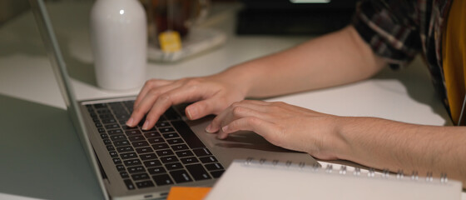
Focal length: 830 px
What length does the notebook spiral binding have (centimetres)?
21.9
Next, the distance between the laptop keyboard seen at <152, 147> and the keyboard key seen at <187, 134>. [centimetres]
6.3
Work out how far the keyboard key seen at <187, 134> is from the camera's viewpoint. [centimetres]
108.3
